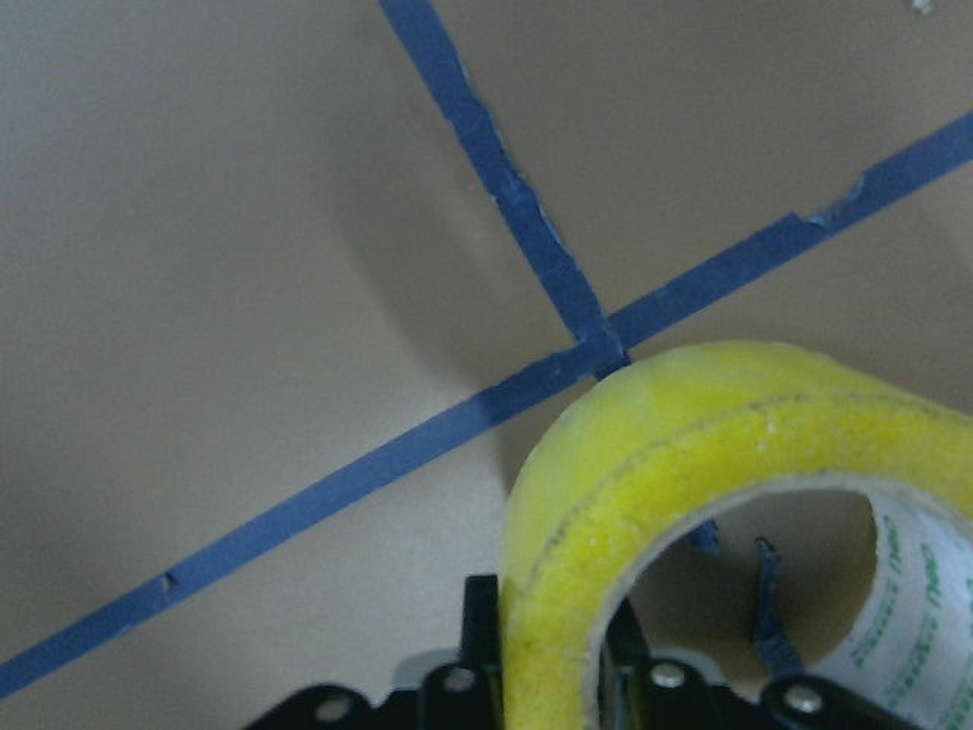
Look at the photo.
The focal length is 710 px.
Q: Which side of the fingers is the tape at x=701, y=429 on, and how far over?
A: 0.9 inches to the right, approximately.
